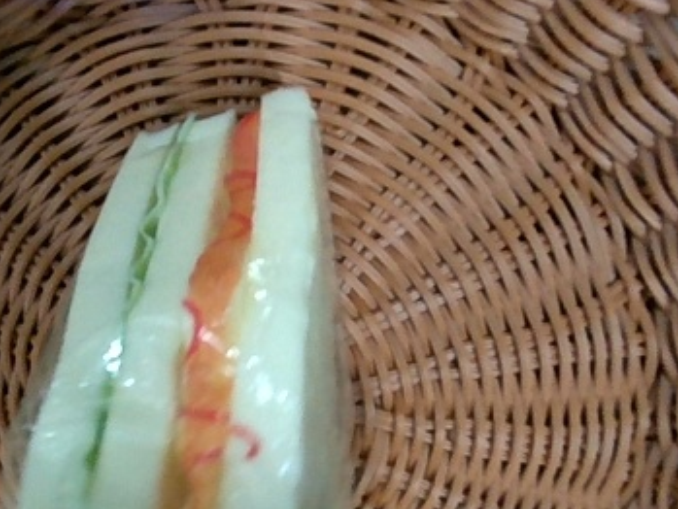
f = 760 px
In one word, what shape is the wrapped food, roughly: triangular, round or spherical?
Triangular

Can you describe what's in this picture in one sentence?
A sandwich with white bread, a green layer and an orange-red filling, wrapped in clear plastic, lies in a brown woven basket.

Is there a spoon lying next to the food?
No, there's no spoon in view.

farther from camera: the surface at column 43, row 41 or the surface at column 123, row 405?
the surface at column 43, row 41

